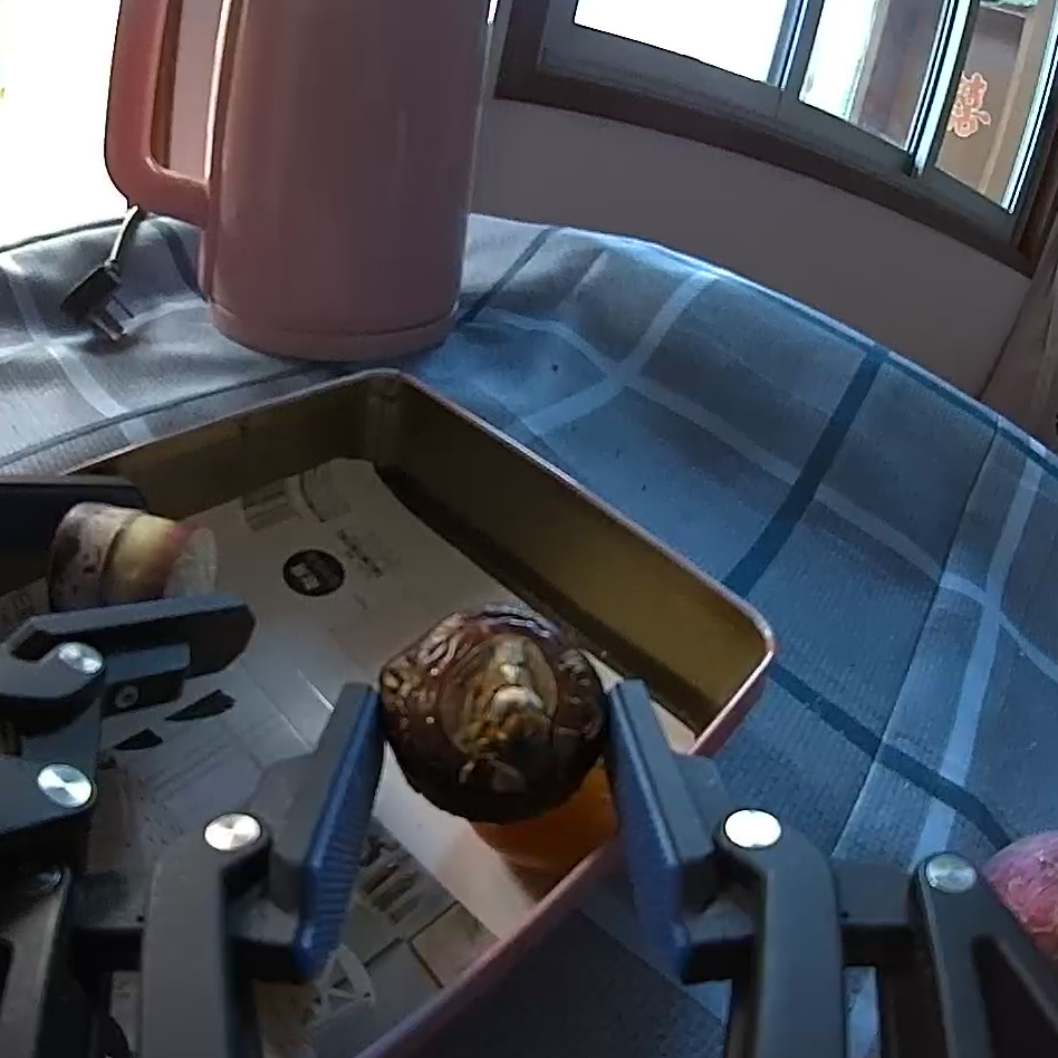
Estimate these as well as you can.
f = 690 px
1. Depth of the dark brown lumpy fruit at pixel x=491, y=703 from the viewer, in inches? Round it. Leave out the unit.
4
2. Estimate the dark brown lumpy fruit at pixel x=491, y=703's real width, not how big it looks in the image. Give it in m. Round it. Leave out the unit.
0.04
